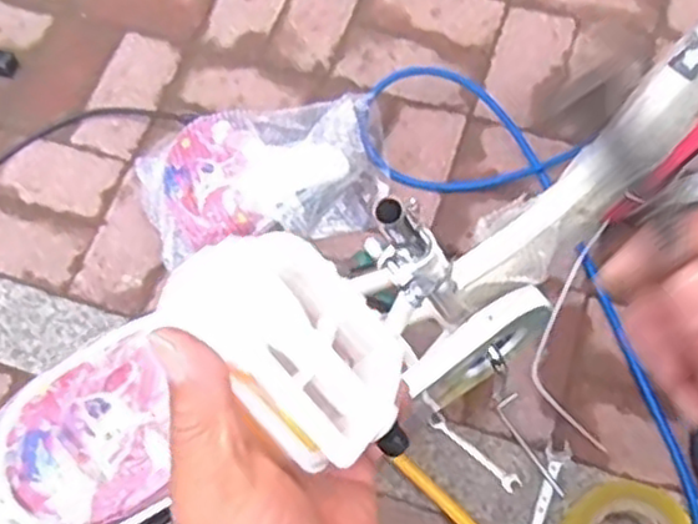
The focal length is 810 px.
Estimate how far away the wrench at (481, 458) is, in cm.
90.7
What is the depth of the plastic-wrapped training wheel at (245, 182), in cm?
98.5
